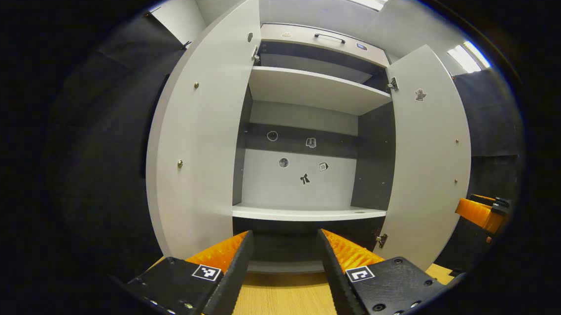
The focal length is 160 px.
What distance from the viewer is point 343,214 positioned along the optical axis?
378 millimetres

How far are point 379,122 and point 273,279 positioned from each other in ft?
2.50

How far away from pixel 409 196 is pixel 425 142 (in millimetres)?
158

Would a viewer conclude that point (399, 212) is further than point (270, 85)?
No

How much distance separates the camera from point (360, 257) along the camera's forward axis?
0.07m

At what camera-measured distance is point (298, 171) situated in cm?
61.1

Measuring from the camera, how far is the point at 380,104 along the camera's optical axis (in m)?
0.43

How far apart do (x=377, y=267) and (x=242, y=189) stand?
0.58m

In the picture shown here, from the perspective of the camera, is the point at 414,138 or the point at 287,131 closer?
the point at 414,138

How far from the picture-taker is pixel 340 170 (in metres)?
0.62

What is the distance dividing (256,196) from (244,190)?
0.172 ft

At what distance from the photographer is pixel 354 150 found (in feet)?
2.03

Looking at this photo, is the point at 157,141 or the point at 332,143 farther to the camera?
the point at 332,143

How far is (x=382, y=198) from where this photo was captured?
410 mm

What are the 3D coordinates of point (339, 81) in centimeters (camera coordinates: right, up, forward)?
(15.5, 23.7, 35.8)

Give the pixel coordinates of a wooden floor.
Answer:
(282,302)

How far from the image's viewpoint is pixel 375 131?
1.598ft

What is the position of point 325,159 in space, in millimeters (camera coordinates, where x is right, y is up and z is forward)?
(179, -9, 616)

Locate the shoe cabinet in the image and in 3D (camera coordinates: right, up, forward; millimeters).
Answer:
[317,91], at (110, 236, 442)
